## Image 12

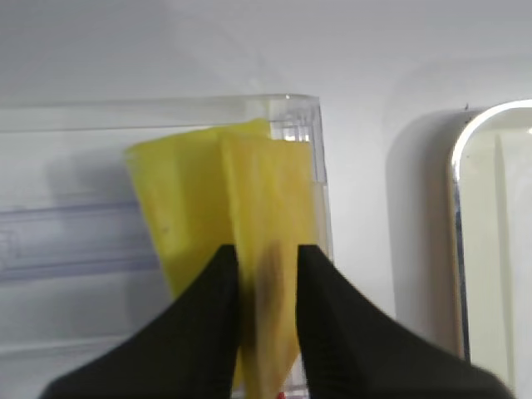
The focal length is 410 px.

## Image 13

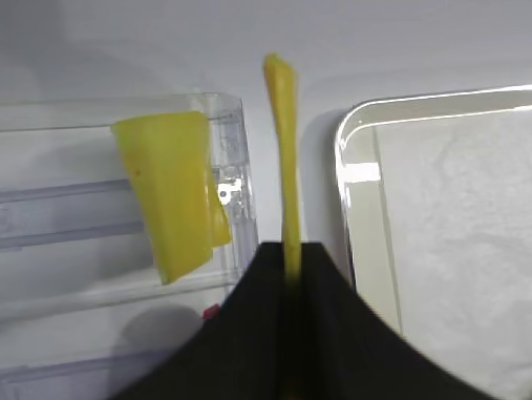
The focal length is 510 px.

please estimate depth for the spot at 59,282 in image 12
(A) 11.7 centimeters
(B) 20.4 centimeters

(B)

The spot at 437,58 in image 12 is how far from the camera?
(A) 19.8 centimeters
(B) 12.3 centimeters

(A)

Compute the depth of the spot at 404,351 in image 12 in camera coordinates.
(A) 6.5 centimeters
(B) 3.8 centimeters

(A)

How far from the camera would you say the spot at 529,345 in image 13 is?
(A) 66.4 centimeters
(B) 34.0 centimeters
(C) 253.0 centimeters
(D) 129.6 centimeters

(B)

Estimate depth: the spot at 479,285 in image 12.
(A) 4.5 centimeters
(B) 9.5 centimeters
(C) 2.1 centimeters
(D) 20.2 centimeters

(D)

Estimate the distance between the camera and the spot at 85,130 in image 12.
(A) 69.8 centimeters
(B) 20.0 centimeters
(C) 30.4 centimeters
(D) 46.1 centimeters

(B)

